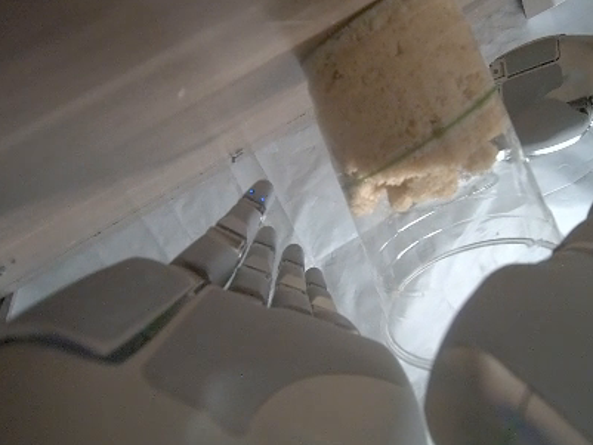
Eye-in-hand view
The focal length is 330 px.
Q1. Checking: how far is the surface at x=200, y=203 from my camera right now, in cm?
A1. The camera is 68.0 centimeters from the surface at x=200, y=203.

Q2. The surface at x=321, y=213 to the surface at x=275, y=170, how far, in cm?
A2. I get 12.5 centimeters.

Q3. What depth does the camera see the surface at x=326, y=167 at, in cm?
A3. I'd say 68.0 centimeters.

